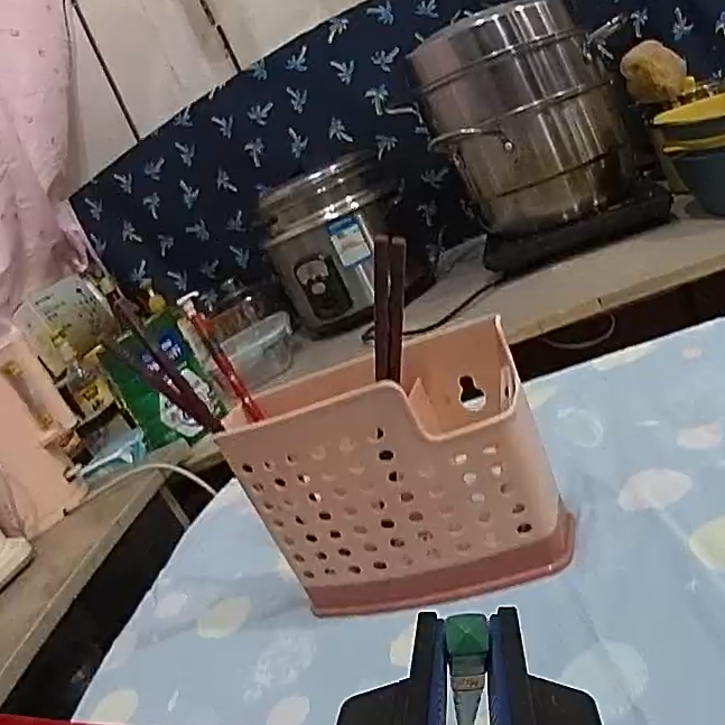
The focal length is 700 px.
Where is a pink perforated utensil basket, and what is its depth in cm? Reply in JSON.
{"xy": [416, 491], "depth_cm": 39.6}
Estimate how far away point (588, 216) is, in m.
0.910
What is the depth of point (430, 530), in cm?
40.9
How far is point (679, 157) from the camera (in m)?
0.801
